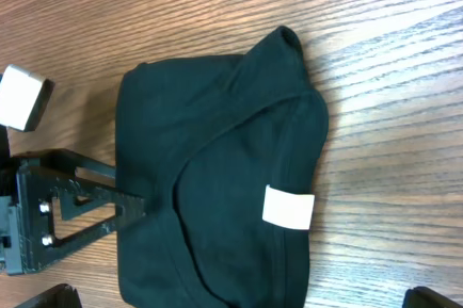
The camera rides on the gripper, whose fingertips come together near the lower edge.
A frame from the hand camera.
Need to align with the black fabric at x=223, y=116: what's my horizontal and vertical correction?
left: 1.4 cm, up: 0.3 cm
please estimate depth for the black fabric at x=223, y=116
26.7 cm
